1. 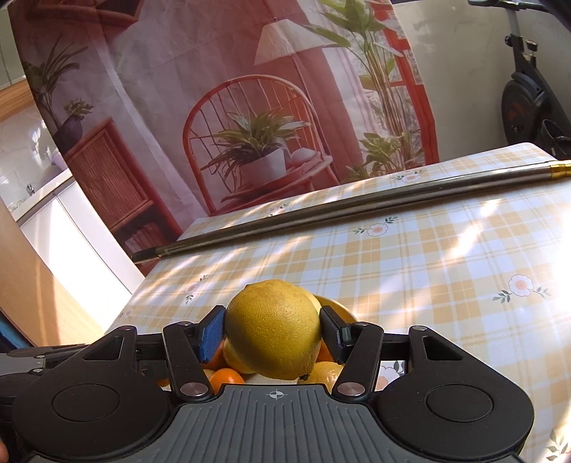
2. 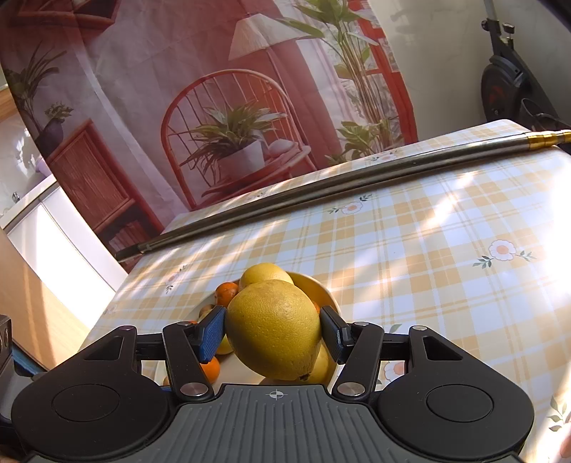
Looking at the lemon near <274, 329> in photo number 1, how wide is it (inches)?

1.8

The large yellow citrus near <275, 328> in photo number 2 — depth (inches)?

4.4

